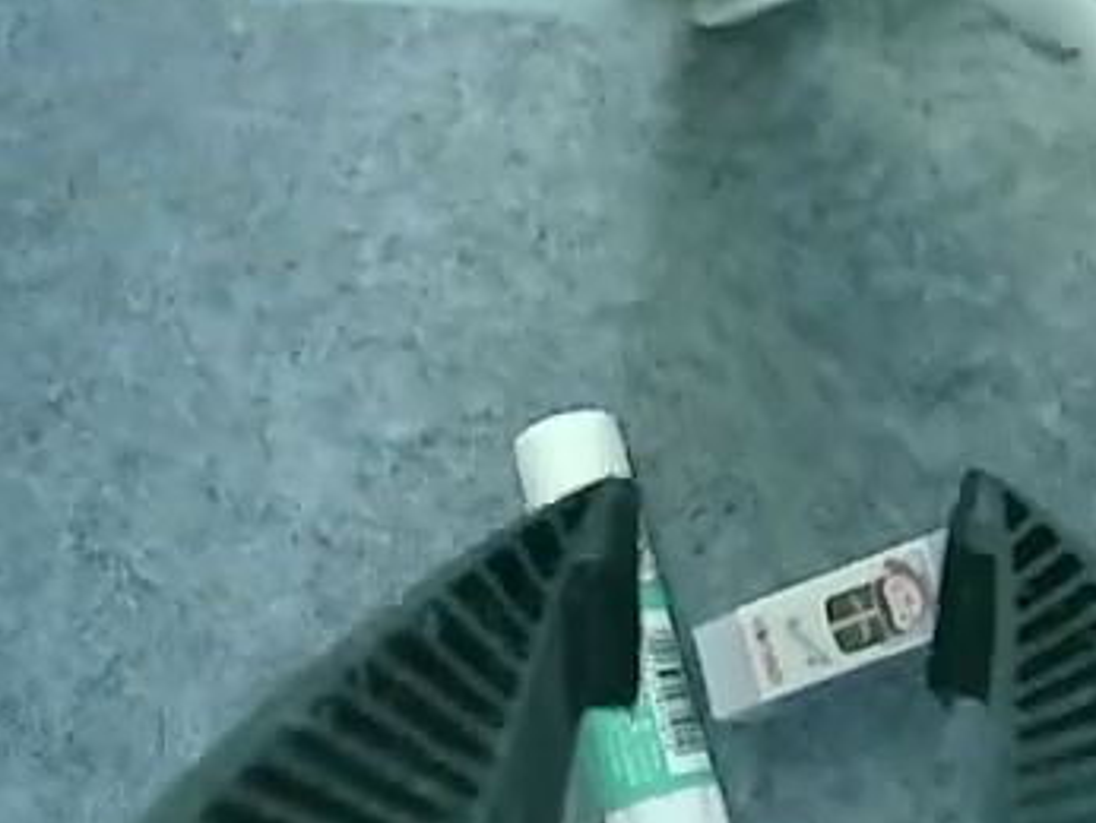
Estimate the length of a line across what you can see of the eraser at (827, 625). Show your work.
Real size ≈ 1.5 cm
Edges: (809, 580), (846, 671)
Size in the image = √((846 - 809)² + (671 - 580)²) = 98 px
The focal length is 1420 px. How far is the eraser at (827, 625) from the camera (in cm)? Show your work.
Distance from the camera = focal length × real size / size in the image = 1420 × 1.5 / 98 = 21.7 cm
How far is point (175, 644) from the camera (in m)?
0.301
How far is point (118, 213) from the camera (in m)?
0.354
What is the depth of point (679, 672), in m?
0.243
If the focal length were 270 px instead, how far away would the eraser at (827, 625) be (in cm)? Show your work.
Distance from the camera = focal length × real size / size in the image = 270 × 1.5 / 98 = 4.1 cm
